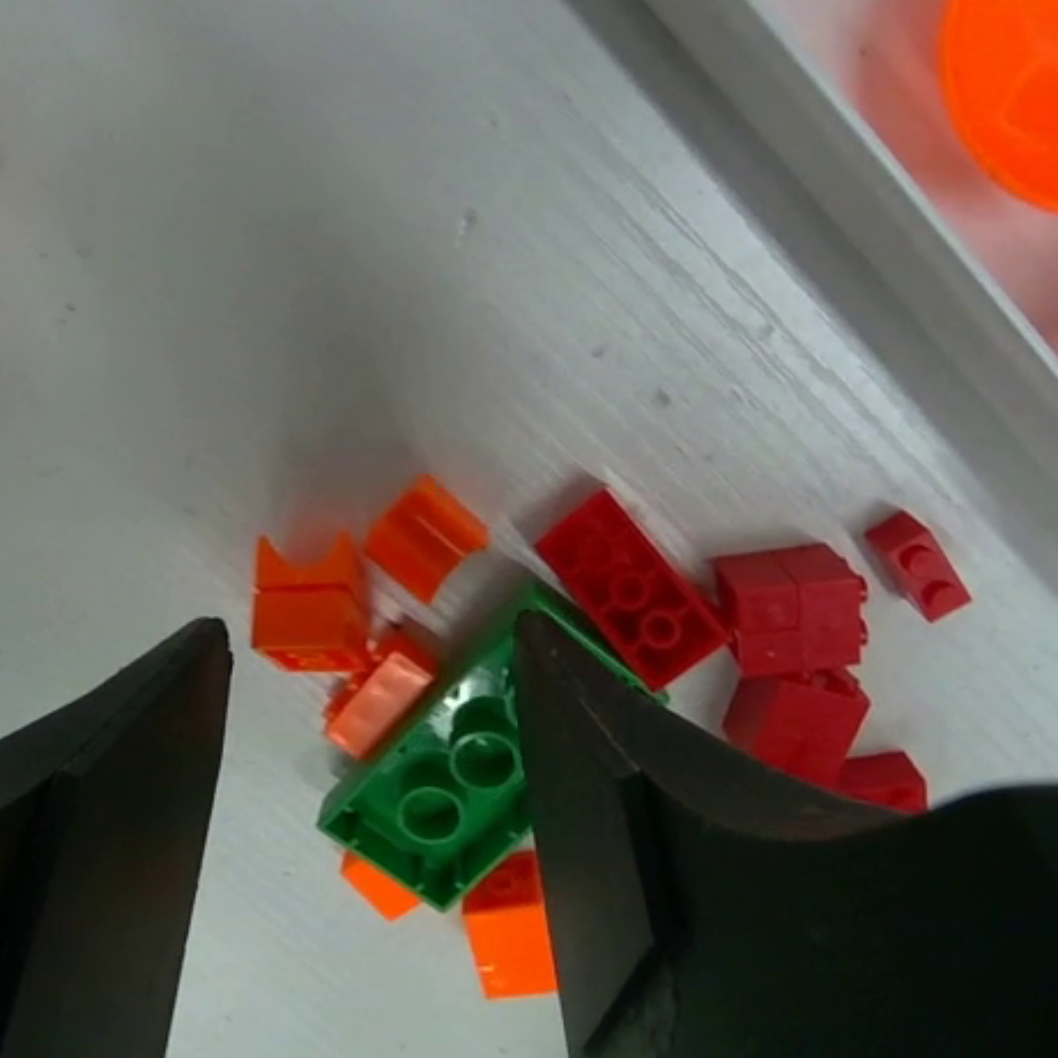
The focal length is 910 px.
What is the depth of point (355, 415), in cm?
15.8
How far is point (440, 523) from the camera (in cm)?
15.9
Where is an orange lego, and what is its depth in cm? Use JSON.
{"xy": [426, 534], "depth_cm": 15.9}
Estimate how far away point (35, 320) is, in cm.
15.8
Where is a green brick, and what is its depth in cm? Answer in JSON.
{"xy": [435, 810], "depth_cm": 17.5}
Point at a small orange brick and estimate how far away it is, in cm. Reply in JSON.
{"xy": [376, 884], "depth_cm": 18.4}
